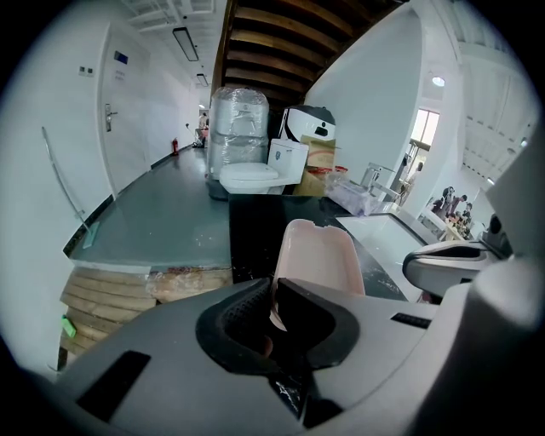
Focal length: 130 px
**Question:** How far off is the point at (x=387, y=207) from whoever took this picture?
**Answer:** From the viewpoint of this photo, the point at (x=387, y=207) is 56.3 cm away.

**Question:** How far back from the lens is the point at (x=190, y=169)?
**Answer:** From the viewpoint of this photo, the point at (x=190, y=169) is 198.7 cm away.

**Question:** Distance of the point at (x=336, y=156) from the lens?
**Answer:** The point at (x=336, y=156) appears at a camera distance of 130.7 cm.

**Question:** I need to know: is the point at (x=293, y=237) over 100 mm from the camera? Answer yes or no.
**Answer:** yes

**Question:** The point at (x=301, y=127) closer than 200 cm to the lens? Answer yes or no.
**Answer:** yes

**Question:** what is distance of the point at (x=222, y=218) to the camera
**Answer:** Measured from the camera, the point at (x=222, y=218) is 111.5 cm away.

